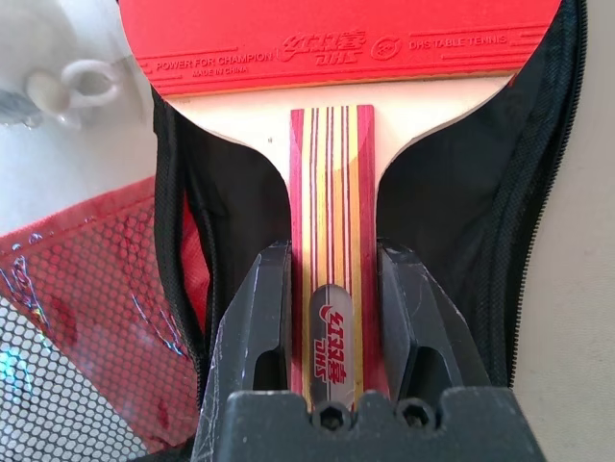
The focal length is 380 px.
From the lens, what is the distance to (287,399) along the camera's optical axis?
0.062 metres

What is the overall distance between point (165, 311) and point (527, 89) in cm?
17.8

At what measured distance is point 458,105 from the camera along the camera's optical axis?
11.1cm

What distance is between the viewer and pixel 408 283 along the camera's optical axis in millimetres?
95

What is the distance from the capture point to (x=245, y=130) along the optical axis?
117 mm

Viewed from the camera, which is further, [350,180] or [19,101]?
[19,101]

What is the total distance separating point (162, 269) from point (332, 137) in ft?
0.347

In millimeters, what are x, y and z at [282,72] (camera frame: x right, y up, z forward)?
(-6, 48, 114)

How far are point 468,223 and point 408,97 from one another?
0.189 feet

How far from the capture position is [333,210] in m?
0.111

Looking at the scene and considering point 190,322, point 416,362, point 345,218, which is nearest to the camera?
point 416,362

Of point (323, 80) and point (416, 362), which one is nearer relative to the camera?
point (416, 362)

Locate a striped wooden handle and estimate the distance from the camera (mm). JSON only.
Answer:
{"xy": [332, 319], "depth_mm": 110}

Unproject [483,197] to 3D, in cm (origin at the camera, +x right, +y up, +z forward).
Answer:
(6.9, 1.2, 14.2)

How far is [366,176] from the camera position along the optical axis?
11.1 centimetres

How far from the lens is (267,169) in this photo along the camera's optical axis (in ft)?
0.536

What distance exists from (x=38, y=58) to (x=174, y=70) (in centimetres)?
12.9

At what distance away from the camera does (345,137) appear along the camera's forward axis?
11.2cm
